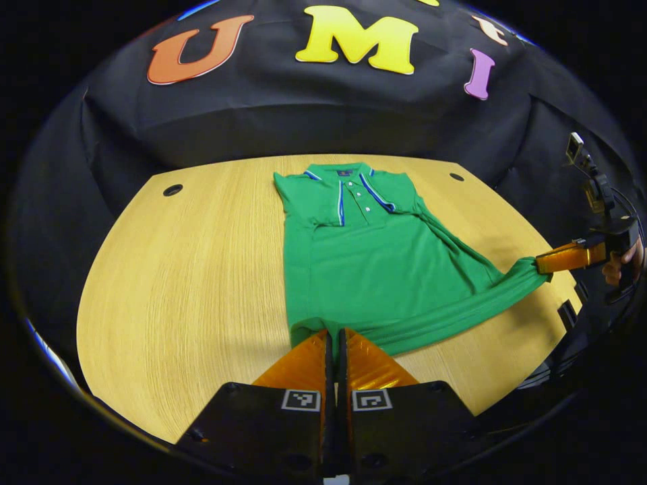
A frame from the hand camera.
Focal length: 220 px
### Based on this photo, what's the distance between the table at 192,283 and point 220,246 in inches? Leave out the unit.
3.0

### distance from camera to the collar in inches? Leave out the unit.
19.3

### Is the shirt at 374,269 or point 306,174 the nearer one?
shirt at 374,269

